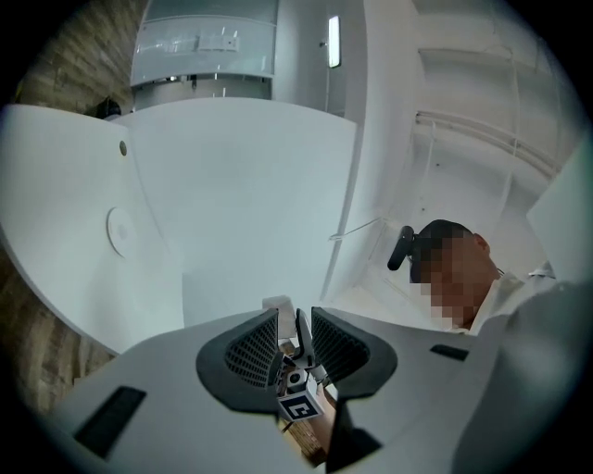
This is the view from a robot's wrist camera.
Question: Estimate depth: point (382, 312). Use centimeters. Just the number.
Answer: 211.9

Question: What's the camera depth reading for point (283, 134), in centimeters? Just the number.
Answer: 68.2

Question: Estimate the distance from the camera to point (177, 172). Use centimeters. Just the number.
Answer: 49.3

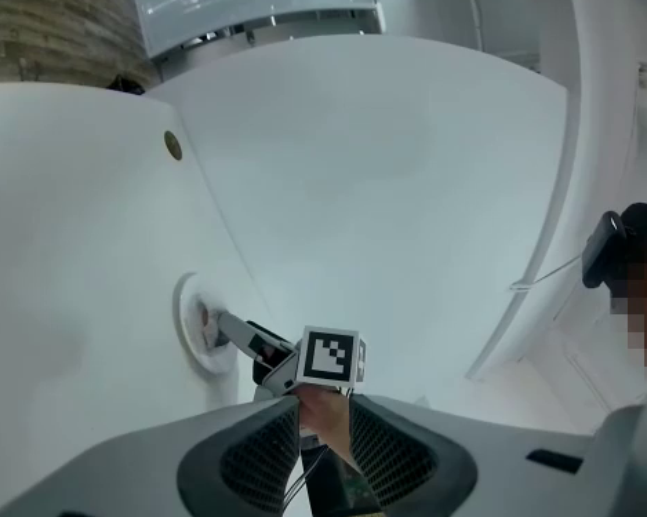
Question: Estimate depth: point (220, 146). Use centimeters. Just the number.
Answer: 43.5

Question: What's the camera depth reading for point (386, 214), in centimeters? Just the number.
Answer: 60.8

Question: Estimate the distance from the camera to point (487, 299). Use centimeters. Just the number.
Answer: 97.4

